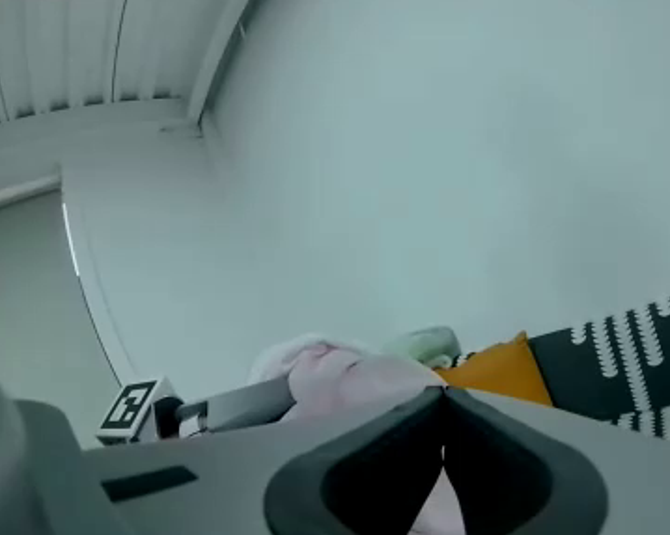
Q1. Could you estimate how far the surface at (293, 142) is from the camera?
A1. Close to 1406 millimeters.

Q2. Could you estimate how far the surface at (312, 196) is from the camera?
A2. Close to 1391 millimeters.

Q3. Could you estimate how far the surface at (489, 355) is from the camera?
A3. Close to 757 millimeters.

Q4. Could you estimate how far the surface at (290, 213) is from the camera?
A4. Close to 1577 millimeters.

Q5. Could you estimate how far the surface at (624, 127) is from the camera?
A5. Close to 392 millimeters.

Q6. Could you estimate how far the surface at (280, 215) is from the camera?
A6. Close to 1658 millimeters.

